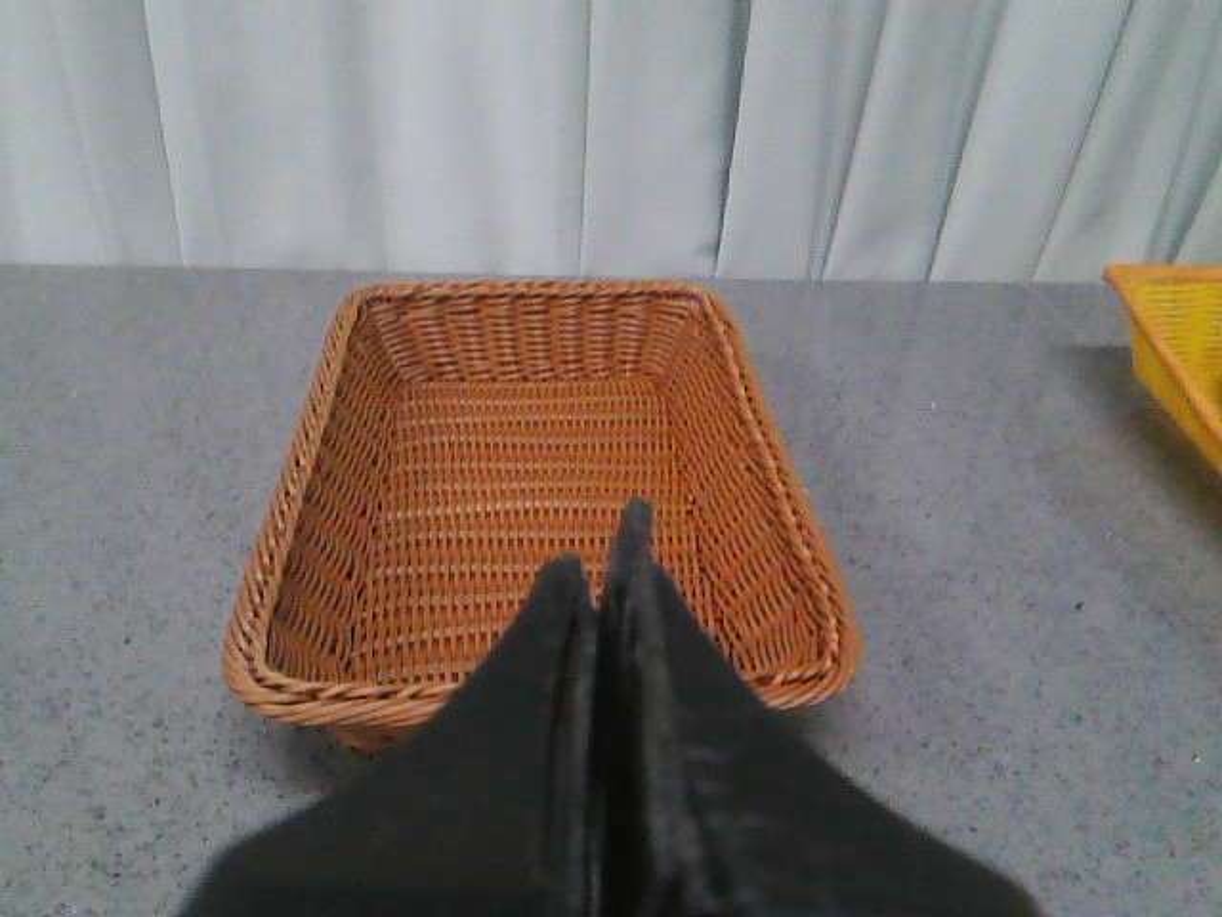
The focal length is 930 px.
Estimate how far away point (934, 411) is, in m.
0.64
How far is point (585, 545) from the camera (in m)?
0.49
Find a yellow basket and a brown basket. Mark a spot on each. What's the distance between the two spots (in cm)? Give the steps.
Yellow basket: pixel (1173, 304), depth ≈ 66.0 cm
Brown basket: pixel (485, 419), depth ≈ 58.4 cm
Gap in the image plane ≈ 47.8 cm
Depth gap = 66.0 - 58.4 = 7.6 cm
Total distance = sqrt(gap in the image plane^2 + depth gap^2) = sqrt(47.8^2 + 7.6^2) = 48.4 cm
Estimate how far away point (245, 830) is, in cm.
36.4
